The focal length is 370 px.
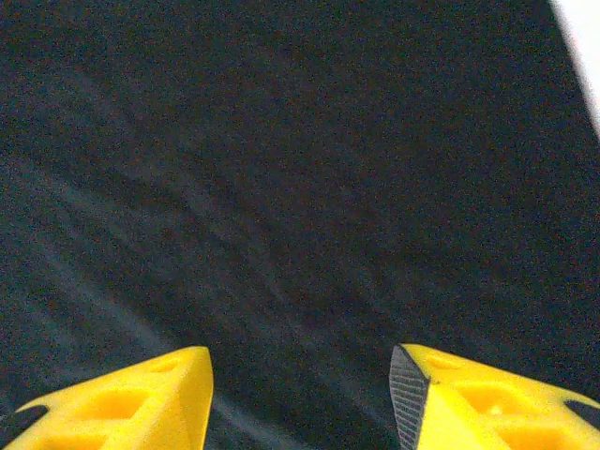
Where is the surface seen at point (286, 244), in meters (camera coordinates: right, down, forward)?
(-0.005, 0.010, 0.201)

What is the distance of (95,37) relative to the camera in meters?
0.23

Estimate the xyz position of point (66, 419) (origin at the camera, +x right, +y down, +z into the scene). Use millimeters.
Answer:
(-38, 32, 60)

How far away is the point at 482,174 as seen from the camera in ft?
0.54

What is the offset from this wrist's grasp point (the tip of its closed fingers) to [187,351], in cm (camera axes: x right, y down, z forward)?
(-2.7, -0.6, -0.6)

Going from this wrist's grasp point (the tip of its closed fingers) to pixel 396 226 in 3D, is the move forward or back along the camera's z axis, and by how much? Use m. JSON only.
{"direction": "forward", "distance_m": 0.088}

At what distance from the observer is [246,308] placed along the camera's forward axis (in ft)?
0.70

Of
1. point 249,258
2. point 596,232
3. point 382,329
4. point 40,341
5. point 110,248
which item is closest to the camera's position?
point 596,232

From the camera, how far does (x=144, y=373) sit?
2.95 inches

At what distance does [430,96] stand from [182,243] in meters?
0.16

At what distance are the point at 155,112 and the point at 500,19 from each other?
0.18 m

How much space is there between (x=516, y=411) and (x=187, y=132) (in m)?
0.20

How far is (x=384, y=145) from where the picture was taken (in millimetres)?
178

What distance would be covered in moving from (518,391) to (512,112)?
133mm

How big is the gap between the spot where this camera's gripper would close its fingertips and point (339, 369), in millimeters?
115

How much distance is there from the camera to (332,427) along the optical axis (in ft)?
0.66

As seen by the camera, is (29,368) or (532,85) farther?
(29,368)

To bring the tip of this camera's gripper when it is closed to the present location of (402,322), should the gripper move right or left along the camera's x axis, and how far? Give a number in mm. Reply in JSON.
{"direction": "right", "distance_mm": 52}

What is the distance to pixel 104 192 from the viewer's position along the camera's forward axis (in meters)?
0.24

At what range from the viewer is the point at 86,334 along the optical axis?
263mm

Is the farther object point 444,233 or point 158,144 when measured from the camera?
point 158,144

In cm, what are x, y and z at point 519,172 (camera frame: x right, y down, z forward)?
(9.8, -2.4, 16.0)

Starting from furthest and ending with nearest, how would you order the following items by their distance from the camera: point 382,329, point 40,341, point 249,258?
point 40,341 > point 249,258 > point 382,329

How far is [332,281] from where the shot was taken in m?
0.20

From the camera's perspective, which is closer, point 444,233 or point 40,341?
point 444,233

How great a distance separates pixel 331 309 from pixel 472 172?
97mm

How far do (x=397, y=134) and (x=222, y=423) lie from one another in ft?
0.65
